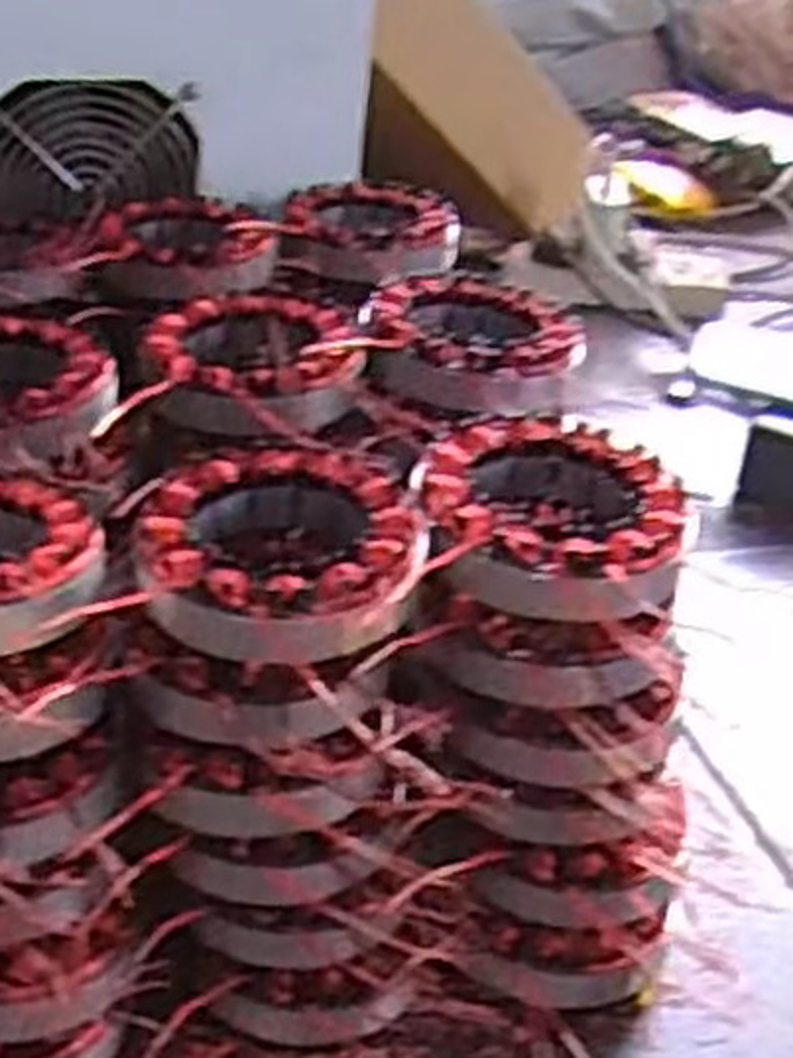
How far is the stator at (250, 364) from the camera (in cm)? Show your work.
Edge pixels: (138, 364), (365, 364)
True span ≈ 9.0 cm
Span in pixels = 365 - 138 = 227 px
Focal length ≈ 1460 px
Distance from the camera = focal length × true span / span in pixels = 1460 × 9.0 / 227 = 57.9 cm
